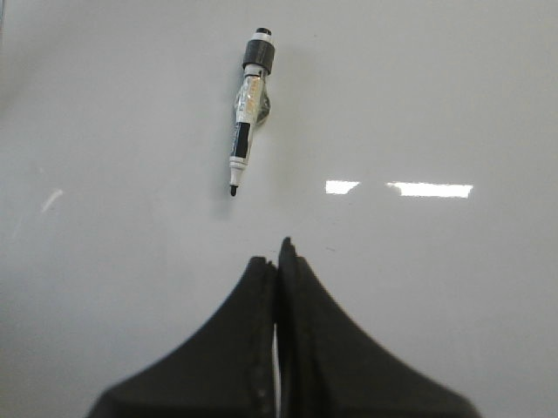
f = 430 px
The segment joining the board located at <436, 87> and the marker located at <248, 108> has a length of 16 centimetres.
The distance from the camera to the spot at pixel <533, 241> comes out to 34 centimetres.
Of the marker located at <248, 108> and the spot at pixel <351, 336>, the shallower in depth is the spot at pixel <351, 336>.
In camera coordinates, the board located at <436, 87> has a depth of 36 centimetres.
